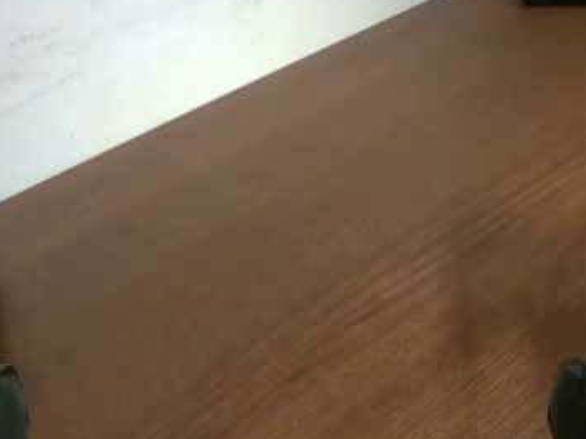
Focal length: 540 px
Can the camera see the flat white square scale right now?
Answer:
No
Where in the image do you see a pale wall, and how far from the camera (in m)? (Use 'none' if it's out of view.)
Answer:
<90, 14>, 0.557m
